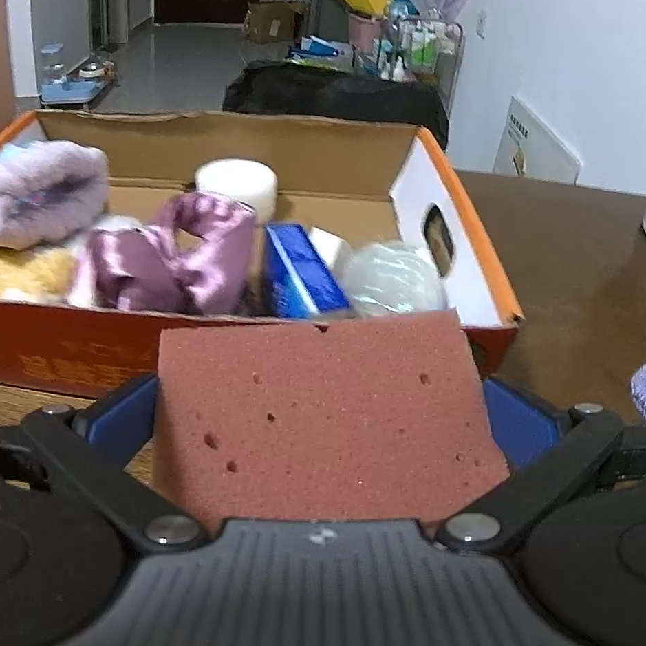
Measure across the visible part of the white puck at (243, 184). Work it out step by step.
Real size: about 6.2 cm
Opposite edges: (206, 164), (276, 202)
Size in pixels = sqrt((276 - 206)^2 + (202 - 164)^2) = 80 px
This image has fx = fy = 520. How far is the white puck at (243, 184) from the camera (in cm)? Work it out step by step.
Distance from the camera = focal length * real size / size in pixels = 520 * 6.2 / 80 = 40.3 cm
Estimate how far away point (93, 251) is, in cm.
20.6
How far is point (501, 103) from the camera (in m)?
1.42
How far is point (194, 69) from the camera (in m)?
3.12
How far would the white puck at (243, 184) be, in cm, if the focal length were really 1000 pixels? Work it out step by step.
Distance from the camera = focal length * real size / size in pixels = 1000 * 6.2 / 80 = 77.5 cm
